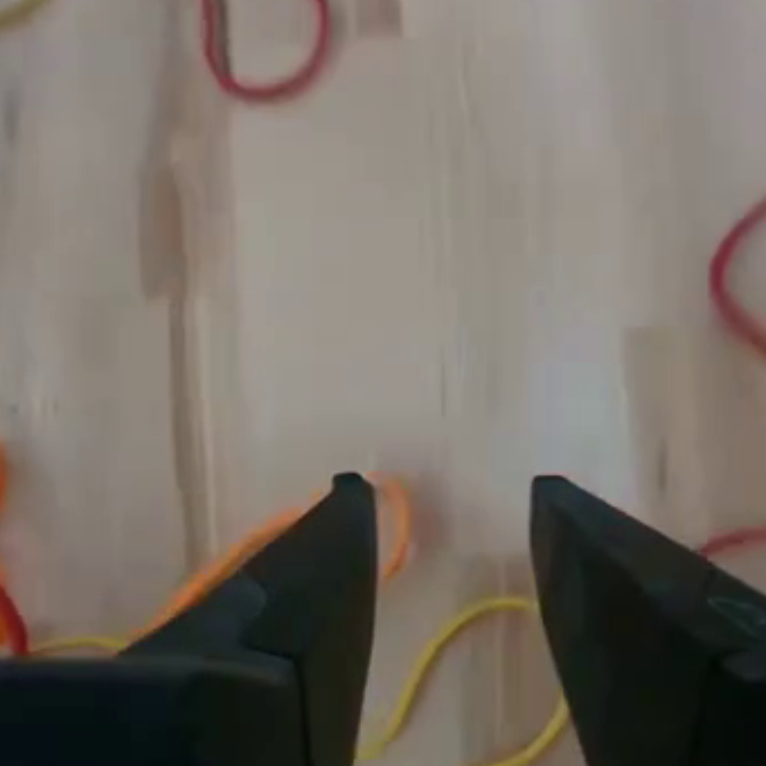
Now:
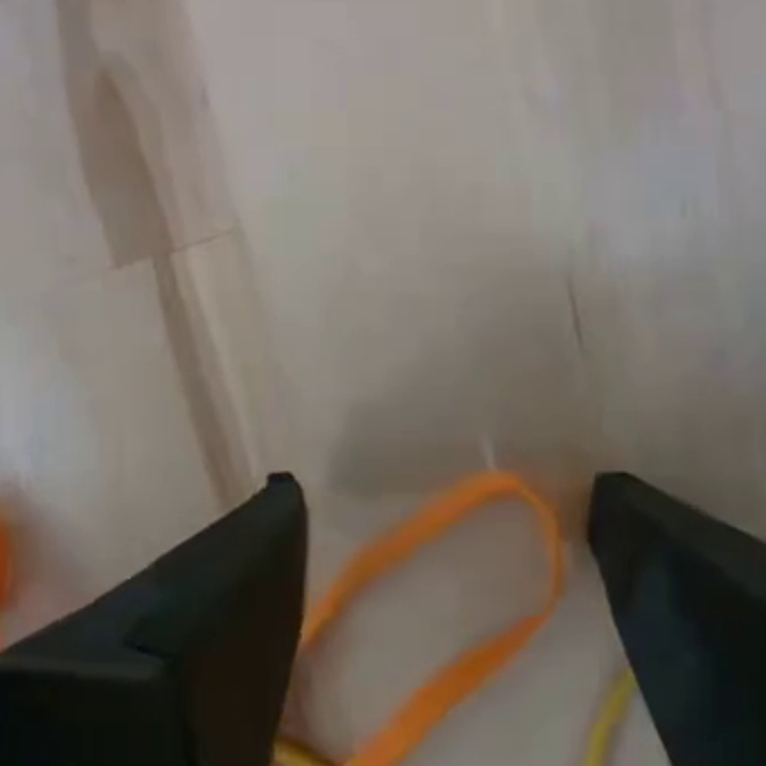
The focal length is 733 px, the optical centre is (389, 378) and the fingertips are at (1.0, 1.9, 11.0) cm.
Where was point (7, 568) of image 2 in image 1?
[4, 492]
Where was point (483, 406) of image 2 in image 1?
[372, 430]
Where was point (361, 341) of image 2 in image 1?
[299, 380]
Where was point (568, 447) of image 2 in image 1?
[423, 464]
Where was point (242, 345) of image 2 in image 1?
[218, 368]
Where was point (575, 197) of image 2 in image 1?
[451, 317]
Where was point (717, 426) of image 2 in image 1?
[518, 467]
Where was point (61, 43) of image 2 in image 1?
[146, 150]
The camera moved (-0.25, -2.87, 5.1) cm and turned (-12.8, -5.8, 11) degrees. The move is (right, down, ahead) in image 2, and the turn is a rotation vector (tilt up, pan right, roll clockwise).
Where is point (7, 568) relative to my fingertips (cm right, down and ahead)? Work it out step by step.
Match in image 1: (4, 492)
Lens distortion: small
Corrected for the turn = (4, 492) rotated by (12.8, 5.8, -11) degrees = (112, 387)
Shift in y = 387 − 568 = -181 px
Pixels from centre = 387 − 378 = 9 px
Depth = (focal length × move down − pixels from centre × move ahead) ÷ shift = (733 × (-2.87) − 9 × 5.1) ÷ (-181) = (-2103.71 − 45.9) ÷ (-181) = -2149.61 ÷ (-181) = 11.9 cm
Right of the camera = (x − centre x) × depth ÷ focal length = (7 − 389) × 11.9 ÷ 733 = -6.2 cm
Down from the camera = (y − centre y) × depth ÷ focal length = (568 − 378) × 11.9 ÷ 733 = 3.1 cm
Offset = (right, down, depth) − fingertips = (-6.2, 3.1, 11.9) − (1.0, 1.9, 11.0) = (-7.2, 1.2, 0.9) cm
If I closed now, would that point be between the fingertips? no
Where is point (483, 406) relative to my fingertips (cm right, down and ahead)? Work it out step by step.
Match in image 1: (372, 430)
Lens distortion: small
Corrected for the turn = (372, 430) rotated by (12.8, 5.8, -11) degrees = (441, 261)
Shift in y = 261 − 406 = -145 px
Pixels from centre = 261 − 378 = -117 px
Depth = (focal length × move down − pixels from centre × move ahead) ÷ shift = (733 × (-2.87) − (-117) × 5.1) ÷ (-145) = (-2103.71 − (-596.7)) ÷ (-145) = -1507.01 ÷ (-145) = 10.4 cm
Right of the camera = (x − centre x) × depth ÷ focal length = (483 − 389) × 10.4 ÷ 733 = 1.3 cm
Down from the camera = (y − centre y) × depth ÷ focal length = (406 − 378) × 10.4 ÷ 733 = 0.4 cm
Offset = (right, down, depth) − fingertips = (1.3, 0.4, 10.4) − (1.0, 1.9, 11.0) = (0.3, -1.5, -0.6) cm
If I closed now, would that point be between the fingertips? maybe
